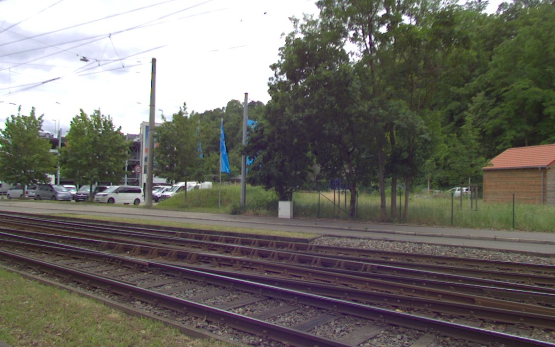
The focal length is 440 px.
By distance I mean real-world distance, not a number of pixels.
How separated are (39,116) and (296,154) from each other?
33021 millimetres

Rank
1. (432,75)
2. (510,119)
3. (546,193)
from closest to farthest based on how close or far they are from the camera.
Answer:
(432,75) < (546,193) < (510,119)

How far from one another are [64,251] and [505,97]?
6136 cm

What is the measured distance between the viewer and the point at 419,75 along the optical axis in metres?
20.6

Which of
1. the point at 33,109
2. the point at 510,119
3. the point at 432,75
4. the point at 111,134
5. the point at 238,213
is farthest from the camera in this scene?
the point at 510,119

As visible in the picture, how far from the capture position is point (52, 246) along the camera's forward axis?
40.2 feet

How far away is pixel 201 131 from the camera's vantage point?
3184cm

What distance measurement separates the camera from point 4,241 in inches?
502

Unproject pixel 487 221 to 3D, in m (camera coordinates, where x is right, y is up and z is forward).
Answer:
(9.89, -2.21, 21.37)

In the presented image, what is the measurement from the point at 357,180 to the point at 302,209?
219 inches

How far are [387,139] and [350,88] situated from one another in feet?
10.4

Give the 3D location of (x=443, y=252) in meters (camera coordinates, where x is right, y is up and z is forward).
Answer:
(4.32, -2.00, 11.74)

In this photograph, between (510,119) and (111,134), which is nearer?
(111,134)

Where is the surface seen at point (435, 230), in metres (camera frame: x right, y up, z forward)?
(7.06, -2.50, 20.14)

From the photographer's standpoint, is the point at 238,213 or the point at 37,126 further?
the point at 37,126

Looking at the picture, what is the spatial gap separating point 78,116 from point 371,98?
1120 inches

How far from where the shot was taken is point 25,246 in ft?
36.0

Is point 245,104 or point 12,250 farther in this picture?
point 245,104

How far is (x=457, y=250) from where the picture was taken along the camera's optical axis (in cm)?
1170

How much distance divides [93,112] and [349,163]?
26.5m

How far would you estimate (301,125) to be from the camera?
20748 mm

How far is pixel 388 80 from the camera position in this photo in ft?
77.4

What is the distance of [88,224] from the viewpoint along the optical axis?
18576 mm
